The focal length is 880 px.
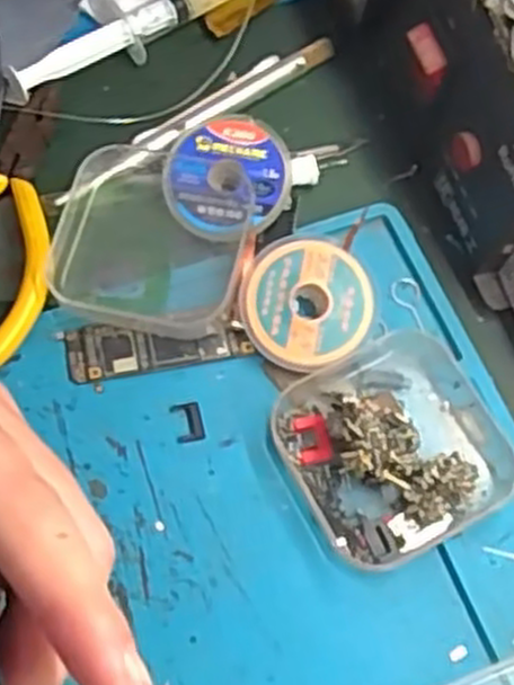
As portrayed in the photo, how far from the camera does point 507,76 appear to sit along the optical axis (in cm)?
25.7

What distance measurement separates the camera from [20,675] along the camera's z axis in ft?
0.62

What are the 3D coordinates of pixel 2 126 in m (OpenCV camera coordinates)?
(-0.095, -0.080, 0.322)

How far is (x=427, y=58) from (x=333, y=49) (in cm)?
7.2

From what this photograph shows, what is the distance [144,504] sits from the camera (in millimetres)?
278

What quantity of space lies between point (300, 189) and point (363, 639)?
0.513 feet

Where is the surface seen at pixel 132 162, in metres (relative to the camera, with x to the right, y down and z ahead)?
(-0.045, -0.066, 0.318)

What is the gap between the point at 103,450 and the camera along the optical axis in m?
0.28

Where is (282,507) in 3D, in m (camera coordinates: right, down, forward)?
(0.008, 0.052, 0.282)

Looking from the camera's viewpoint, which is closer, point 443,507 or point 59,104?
point 443,507

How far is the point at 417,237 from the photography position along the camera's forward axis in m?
0.33

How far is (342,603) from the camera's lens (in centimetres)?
27.3

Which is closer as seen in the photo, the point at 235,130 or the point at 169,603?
the point at 169,603

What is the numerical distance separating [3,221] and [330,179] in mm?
121

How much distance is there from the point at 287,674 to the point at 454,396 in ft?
0.33

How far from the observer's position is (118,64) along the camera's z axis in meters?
0.34

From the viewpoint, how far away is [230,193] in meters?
0.31

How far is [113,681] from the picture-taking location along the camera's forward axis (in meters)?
0.17

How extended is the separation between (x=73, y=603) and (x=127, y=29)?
238 mm

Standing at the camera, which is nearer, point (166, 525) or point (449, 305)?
point (166, 525)

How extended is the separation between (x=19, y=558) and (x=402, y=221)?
19.8 centimetres
